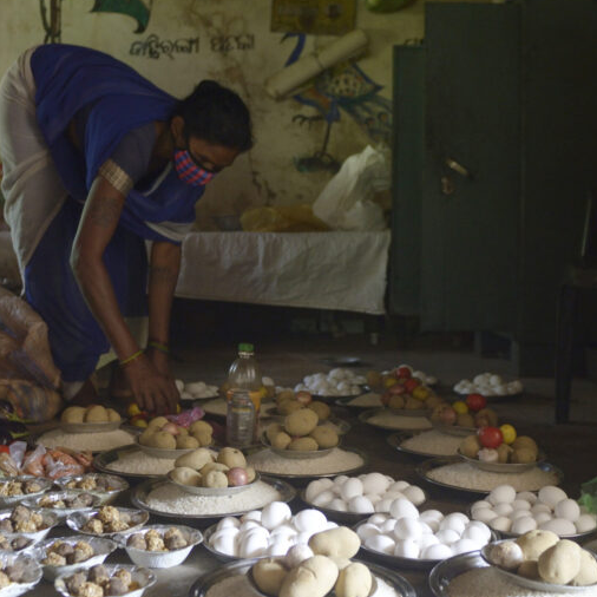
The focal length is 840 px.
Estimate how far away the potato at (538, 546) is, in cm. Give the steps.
Opposite edges: (524, 560), (555, 533)
True size ≈ 7.0 cm
Size in pixels = √((555 - 524)² + (560 - 533)²) = 41 px
Distance = focal length · true size / size in pixels = 840 · 7.0 / 41 = 143.4 cm
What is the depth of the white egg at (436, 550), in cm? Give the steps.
Opposite edges: (422, 552), (454, 552)
True size ≈ 6.3 cm
Size in pixels = 454 - 422 = 32 px
Distance = focal length · true size / size in pixels = 840 · 6.3 / 32 = 165.4 cm
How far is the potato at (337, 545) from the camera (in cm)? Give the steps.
Opposite edges: (308, 544), (360, 544)
True size ≈ 9.1 cm
Size in pixels = 360 - 308 = 52 px
Distance = focal length · true size / size in pixels = 840 · 9.1 / 52 = 147.0 cm
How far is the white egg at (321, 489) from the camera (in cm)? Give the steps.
Opposite edges: (304, 494), (334, 485)
True size ≈ 7.3 cm
Size in pixels = √((334 - 304)² + (494 - 485)²) = 31 px
Distance = focal length · true size / size in pixels = 840 · 7.3 / 31 = 197.8 cm
